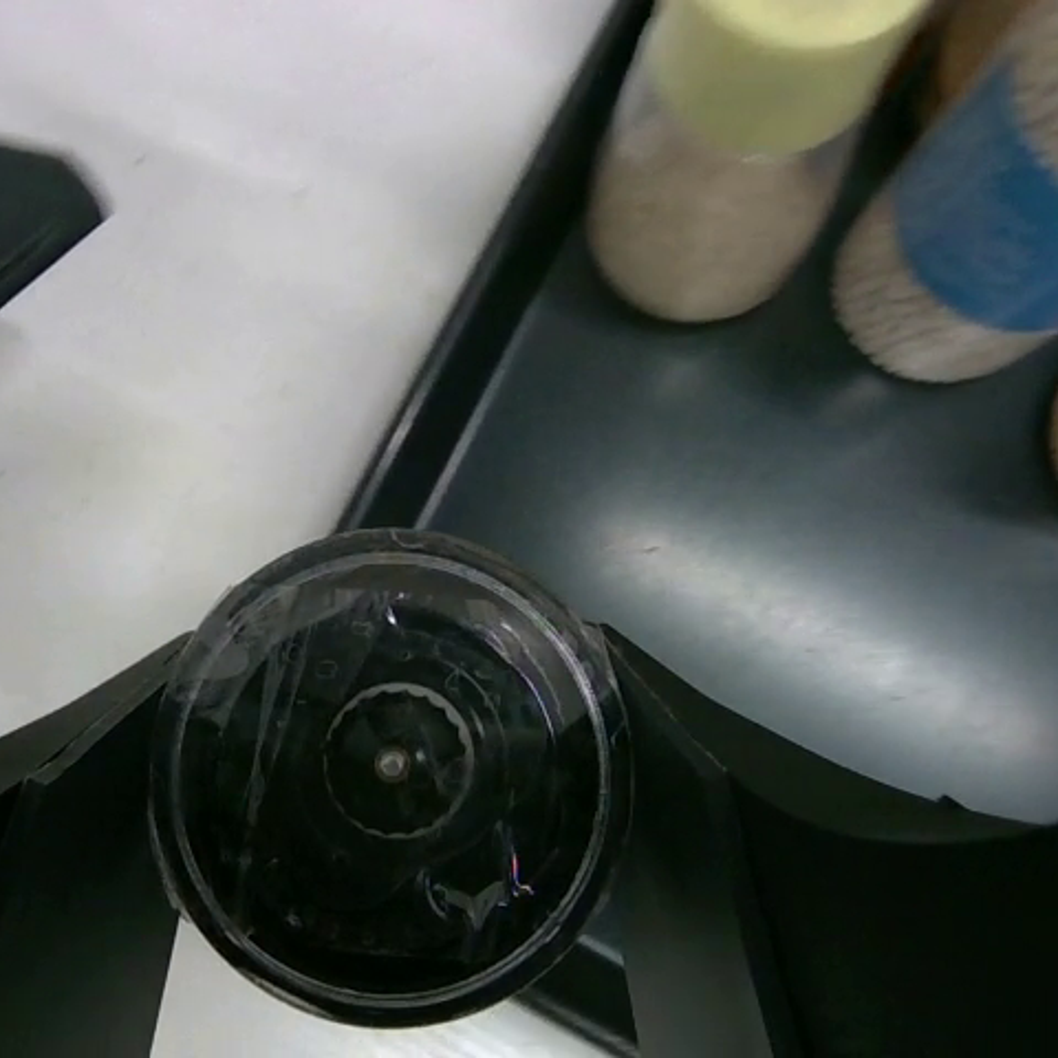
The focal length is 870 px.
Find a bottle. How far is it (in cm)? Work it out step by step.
Position in the image: (724, 155)
Opposite edges: (630, 82), (838, 181)
Size in pixels = sqrt((838 - 630)**2 + (181 - 82)**2) = 230 px
Real size ~ 5.3 cm
Distance from the camera = focal length * real size / size in pixels = 870 * 5.3 / 230 = 20.0 cm
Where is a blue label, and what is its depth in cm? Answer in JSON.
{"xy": [999, 236], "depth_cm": 17.9}
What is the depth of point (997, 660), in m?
0.232
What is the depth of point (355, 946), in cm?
10.5
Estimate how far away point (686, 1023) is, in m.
0.089
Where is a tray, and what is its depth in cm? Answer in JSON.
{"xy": [843, 545], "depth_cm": 24.0}
